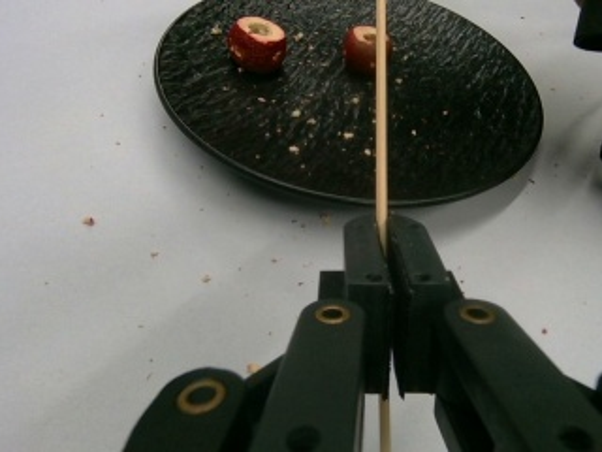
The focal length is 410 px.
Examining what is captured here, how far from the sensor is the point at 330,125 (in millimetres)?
209

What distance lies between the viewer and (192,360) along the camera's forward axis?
142 mm

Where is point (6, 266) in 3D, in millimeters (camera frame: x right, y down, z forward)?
(-108, 15, 161)

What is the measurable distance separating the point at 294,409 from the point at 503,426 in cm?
2.6

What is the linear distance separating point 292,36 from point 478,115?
0.12 m

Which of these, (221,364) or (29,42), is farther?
(29,42)

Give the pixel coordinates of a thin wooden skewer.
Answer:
(379, 113)

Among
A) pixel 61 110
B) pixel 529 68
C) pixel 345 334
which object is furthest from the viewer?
pixel 529 68

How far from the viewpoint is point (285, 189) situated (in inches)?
6.38

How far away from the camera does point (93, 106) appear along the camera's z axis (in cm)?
22.0

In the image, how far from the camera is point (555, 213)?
0.635 feet

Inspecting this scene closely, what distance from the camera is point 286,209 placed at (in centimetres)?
18.5

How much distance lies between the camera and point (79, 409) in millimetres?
132

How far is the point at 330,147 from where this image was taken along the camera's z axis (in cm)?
19.6

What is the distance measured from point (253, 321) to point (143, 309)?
3.9 centimetres

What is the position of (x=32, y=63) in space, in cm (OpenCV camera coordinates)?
(-14.8, -9.0, 24.0)

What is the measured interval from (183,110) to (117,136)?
42mm

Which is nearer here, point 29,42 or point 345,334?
point 345,334
